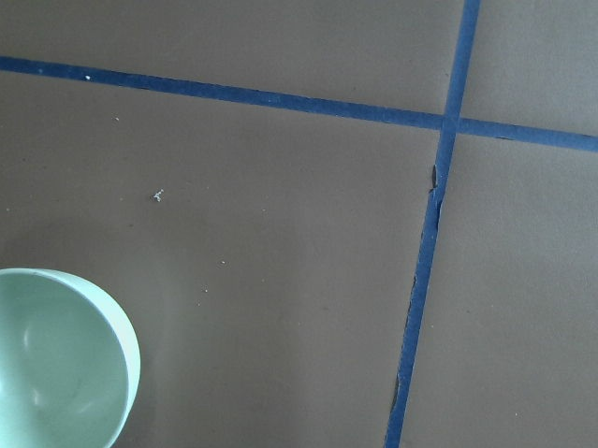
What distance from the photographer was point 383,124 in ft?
0.94

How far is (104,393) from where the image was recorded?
11.82 inches

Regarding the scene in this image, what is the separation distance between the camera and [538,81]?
0.909 ft

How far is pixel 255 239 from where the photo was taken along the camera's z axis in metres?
0.30

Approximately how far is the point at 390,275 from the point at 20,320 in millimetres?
257

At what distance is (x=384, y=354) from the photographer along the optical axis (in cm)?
30.1

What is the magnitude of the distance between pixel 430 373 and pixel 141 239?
22.2 cm

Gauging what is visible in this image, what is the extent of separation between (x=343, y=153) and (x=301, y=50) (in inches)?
2.90

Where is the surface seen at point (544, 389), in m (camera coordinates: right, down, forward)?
(0.168, 0.114, 0.296)

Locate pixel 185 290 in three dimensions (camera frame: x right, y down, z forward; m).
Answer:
(-0.080, 0.047, 0.307)

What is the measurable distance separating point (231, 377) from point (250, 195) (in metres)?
0.13

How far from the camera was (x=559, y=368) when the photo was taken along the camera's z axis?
29.4 centimetres

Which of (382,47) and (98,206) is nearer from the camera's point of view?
(382,47)

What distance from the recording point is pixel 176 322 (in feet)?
1.02

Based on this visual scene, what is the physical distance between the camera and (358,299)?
299mm

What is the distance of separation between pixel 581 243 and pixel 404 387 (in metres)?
0.15

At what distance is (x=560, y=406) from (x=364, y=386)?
0.13 metres

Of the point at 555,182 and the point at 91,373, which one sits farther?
the point at 91,373

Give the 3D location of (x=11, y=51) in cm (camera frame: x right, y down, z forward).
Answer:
(-20.0, -12.0, 30.0)

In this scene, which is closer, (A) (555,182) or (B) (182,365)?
(A) (555,182)

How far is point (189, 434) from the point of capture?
31.7 centimetres
